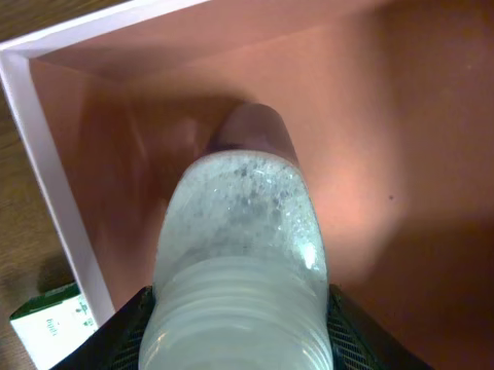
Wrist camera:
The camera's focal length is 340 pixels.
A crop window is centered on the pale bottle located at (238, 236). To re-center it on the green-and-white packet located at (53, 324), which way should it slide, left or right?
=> left
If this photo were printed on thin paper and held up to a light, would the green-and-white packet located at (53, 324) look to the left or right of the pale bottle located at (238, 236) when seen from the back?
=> right
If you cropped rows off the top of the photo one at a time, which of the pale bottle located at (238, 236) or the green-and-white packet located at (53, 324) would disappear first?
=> the pale bottle
